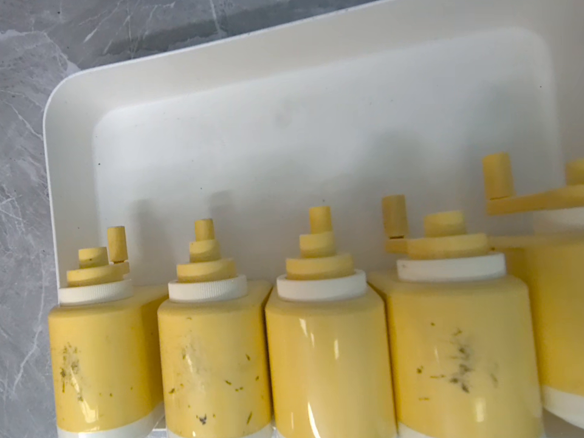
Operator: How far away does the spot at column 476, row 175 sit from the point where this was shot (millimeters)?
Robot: In camera coordinates, the spot at column 476, row 175 has a depth of 240 mm.
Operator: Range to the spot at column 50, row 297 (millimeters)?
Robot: The distance between the lens and the spot at column 50, row 297 is 249 mm.
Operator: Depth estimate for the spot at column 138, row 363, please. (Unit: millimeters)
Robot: The camera sees the spot at column 138, row 363 at a depth of 169 mm.
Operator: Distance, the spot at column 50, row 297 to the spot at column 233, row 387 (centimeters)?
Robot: Straight-line distance, the spot at column 50, row 297 to the spot at column 233, row 387: 16.9 cm.
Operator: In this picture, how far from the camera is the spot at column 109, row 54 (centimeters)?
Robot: From the lens, the spot at column 109, row 54 is about 25.4 cm away.
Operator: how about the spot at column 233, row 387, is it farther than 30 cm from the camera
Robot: No
